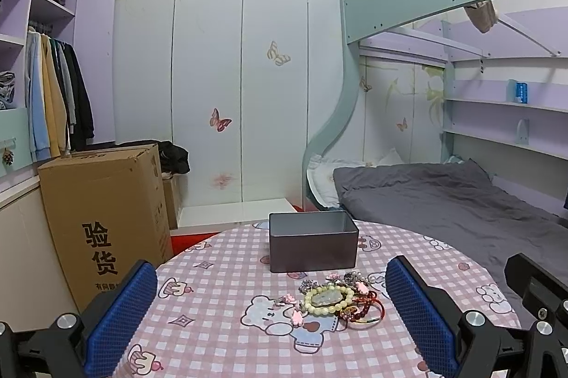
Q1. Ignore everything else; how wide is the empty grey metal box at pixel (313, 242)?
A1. 13.9 cm

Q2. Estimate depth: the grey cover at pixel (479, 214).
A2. 102.7 cm

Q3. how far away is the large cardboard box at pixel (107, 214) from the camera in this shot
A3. 87.8 cm

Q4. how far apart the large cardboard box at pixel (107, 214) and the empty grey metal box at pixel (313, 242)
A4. 77.5 cm

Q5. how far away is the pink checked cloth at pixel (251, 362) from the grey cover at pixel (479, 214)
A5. 121.3 cm

